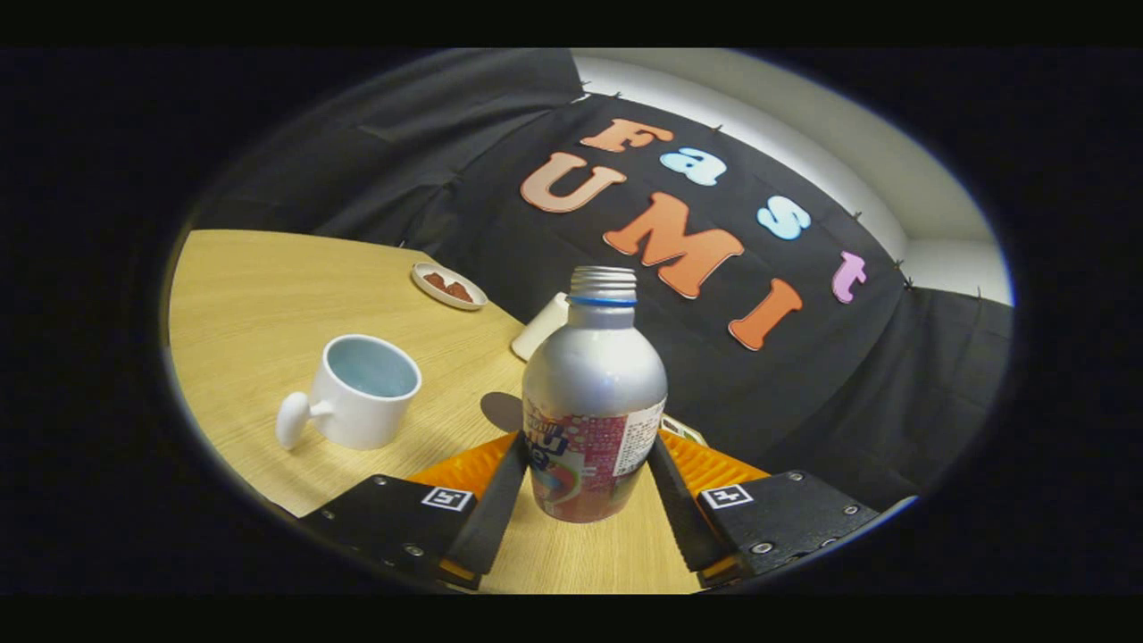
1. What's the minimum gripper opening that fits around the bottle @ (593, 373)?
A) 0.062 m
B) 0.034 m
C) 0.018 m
A)
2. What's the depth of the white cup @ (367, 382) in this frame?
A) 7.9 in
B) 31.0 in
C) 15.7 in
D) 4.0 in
A)
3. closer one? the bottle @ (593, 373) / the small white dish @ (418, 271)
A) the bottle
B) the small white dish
A)
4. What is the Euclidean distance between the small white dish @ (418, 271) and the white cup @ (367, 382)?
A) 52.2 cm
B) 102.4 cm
A)
